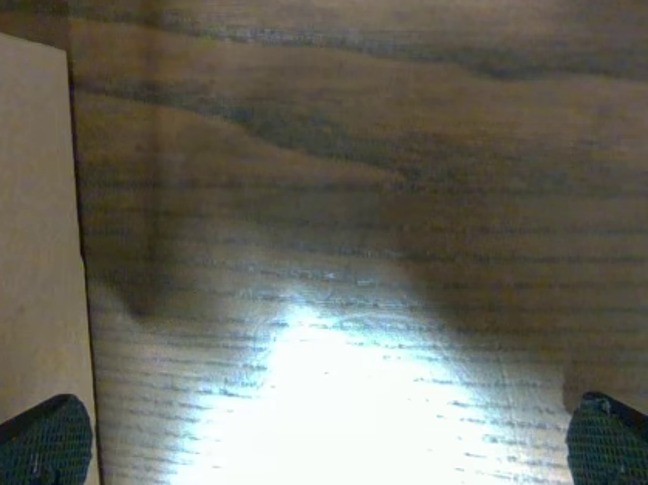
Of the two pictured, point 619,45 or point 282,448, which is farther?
point 282,448

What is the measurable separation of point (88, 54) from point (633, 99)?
0.107 meters

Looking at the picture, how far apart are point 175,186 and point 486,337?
2.84 inches

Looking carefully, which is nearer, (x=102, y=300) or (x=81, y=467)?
(x=81, y=467)

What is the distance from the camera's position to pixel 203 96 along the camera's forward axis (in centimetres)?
10.3

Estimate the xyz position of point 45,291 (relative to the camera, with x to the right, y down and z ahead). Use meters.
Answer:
(-0.057, 0.010, 0.102)

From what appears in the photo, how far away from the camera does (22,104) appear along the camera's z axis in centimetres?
9.4

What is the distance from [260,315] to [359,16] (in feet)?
0.210

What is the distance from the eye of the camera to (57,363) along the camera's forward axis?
0.106 m

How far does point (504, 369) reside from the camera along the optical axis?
10.2 centimetres

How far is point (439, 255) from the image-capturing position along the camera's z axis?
0.100 metres

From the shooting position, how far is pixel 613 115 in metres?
0.091

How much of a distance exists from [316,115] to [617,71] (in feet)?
0.181

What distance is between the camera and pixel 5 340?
91 mm

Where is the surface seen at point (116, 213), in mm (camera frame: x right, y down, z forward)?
(-46, -6, 111)

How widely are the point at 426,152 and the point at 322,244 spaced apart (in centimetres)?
2.8

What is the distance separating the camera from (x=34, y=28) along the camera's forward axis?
0.351 ft

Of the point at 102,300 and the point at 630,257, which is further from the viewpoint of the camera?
the point at 102,300

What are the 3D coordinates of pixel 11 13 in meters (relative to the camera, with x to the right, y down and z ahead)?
(-0.067, -0.049, 0.107)

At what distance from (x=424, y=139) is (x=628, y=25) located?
40 mm

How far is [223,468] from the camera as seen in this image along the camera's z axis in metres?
0.117
